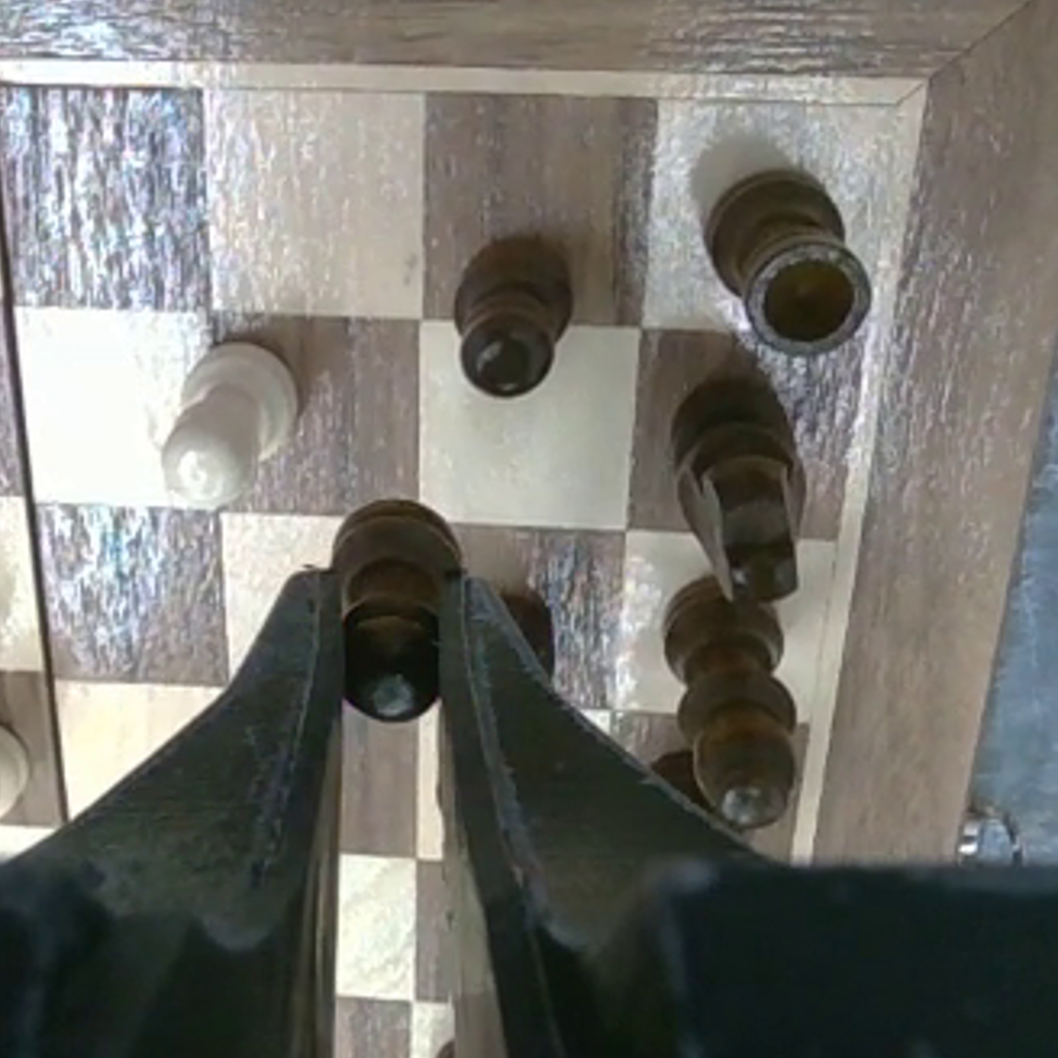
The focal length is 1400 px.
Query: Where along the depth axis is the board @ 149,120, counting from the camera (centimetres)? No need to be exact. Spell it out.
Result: eighteen centimetres
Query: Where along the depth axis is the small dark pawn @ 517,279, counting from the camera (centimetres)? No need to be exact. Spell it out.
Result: eighteen centimetres
